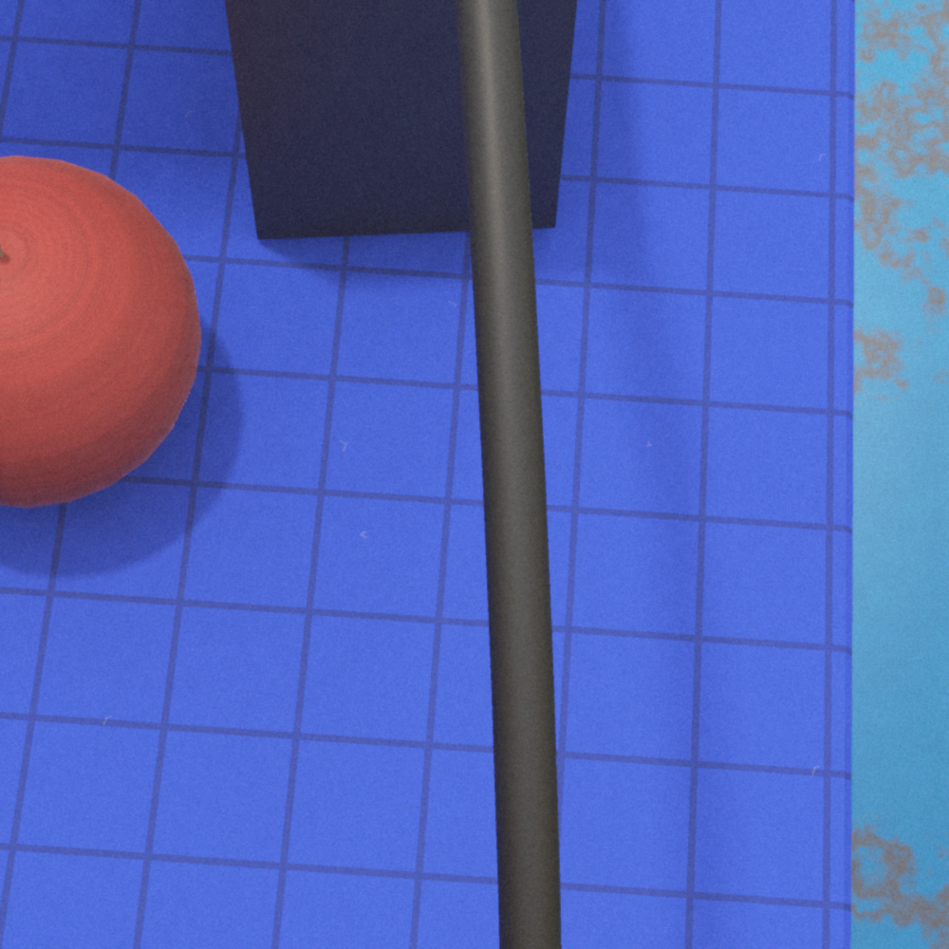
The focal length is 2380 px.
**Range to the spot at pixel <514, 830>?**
Roughly 347 mm.

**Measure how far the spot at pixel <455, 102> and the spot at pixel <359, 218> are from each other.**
The distance is about 57 mm.

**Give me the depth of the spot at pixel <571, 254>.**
608 mm or so.

